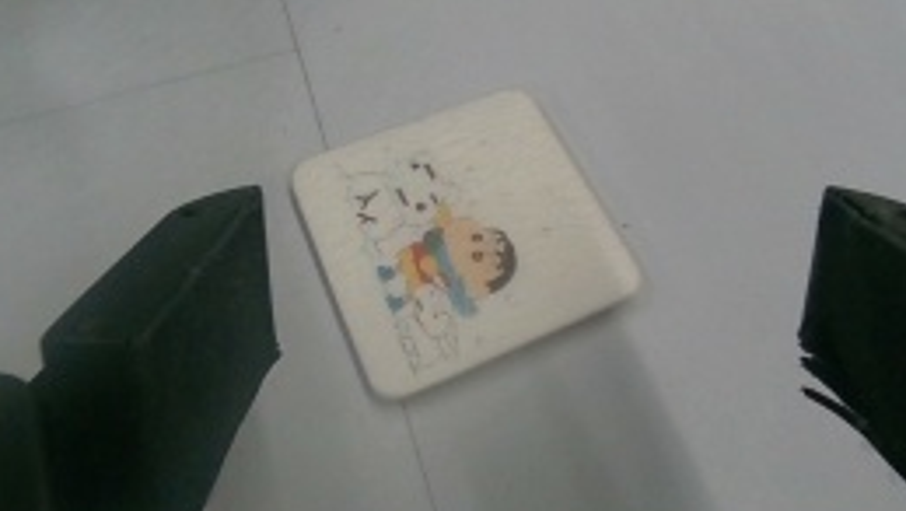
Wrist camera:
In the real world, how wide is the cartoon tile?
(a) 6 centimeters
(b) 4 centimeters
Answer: a
